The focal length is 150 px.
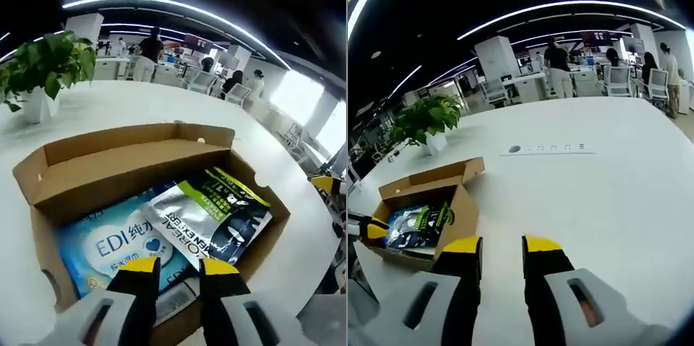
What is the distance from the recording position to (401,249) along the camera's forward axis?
189 mm

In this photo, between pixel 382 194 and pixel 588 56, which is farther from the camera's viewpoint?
pixel 588 56

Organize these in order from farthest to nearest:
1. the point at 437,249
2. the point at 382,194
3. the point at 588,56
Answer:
the point at 588,56 > the point at 382,194 > the point at 437,249

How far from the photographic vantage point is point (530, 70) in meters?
4.40

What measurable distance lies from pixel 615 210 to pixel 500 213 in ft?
0.75

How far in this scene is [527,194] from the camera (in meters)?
0.33

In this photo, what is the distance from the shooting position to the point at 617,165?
322 mm

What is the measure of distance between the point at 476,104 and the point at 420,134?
480.0cm

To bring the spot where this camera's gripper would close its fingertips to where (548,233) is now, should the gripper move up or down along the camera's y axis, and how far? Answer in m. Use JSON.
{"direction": "down", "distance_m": 0.051}

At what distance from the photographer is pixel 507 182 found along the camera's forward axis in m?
0.38

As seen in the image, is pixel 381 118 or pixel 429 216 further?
pixel 381 118

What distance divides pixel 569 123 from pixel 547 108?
0.25 metres

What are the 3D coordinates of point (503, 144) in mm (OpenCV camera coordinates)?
(-63, -104, 544)

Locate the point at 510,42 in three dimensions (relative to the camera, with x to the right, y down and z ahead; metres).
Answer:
(-0.228, -4.995, 4.249)

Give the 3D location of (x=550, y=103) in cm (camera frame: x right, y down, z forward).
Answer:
(17.9, -40.1, 81.1)

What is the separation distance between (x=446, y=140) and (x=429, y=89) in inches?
241.27

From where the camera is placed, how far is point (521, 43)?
4.38 metres

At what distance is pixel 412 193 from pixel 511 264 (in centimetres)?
26.4

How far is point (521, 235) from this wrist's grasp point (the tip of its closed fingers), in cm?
14.0

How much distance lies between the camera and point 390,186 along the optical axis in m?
0.34

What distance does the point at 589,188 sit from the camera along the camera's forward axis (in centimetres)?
29.7

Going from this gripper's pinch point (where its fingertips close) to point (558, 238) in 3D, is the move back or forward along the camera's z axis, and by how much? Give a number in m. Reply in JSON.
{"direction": "forward", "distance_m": 0.105}

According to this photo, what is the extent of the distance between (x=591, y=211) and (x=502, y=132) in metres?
0.50

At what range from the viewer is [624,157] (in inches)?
13.11

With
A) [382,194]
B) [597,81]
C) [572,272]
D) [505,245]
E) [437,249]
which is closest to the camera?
[572,272]

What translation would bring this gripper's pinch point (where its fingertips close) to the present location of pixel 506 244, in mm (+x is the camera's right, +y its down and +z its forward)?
(-18, 73, 118)

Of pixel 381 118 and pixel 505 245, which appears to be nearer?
pixel 505 245
